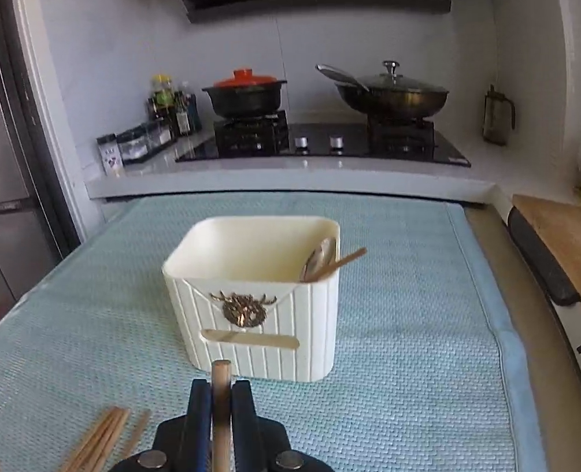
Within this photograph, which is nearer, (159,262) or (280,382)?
(280,382)

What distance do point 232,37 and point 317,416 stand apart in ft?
4.166

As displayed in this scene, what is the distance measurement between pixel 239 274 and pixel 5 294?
1388 millimetres

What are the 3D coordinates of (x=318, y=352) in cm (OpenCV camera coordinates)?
(2.9, 10.8, 32.3)

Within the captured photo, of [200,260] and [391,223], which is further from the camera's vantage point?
[391,223]

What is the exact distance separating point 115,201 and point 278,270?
0.691 m

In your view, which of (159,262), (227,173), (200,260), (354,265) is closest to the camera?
(200,260)

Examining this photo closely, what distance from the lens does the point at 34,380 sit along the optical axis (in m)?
0.337

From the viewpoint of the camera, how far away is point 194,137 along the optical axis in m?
1.197

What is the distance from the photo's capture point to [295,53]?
3.821ft

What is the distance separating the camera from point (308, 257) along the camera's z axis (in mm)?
399

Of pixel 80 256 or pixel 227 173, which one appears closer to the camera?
pixel 80 256

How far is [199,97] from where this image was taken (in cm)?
129.1

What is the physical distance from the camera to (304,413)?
0.310m

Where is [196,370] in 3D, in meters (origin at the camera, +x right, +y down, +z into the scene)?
(-0.102, 0.149, 0.363)

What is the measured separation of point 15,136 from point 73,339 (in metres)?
0.741

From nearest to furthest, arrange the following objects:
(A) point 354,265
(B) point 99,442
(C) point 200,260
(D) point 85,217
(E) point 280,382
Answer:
1. (B) point 99,442
2. (E) point 280,382
3. (C) point 200,260
4. (A) point 354,265
5. (D) point 85,217

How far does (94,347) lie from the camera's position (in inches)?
15.54

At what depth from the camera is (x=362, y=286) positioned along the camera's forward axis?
48.9 centimetres

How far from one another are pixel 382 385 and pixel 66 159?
90.6cm

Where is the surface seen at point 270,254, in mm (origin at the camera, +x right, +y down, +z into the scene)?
(-23, 22, 418)

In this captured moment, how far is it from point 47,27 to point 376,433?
110.1cm

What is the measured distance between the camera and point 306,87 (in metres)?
1.222
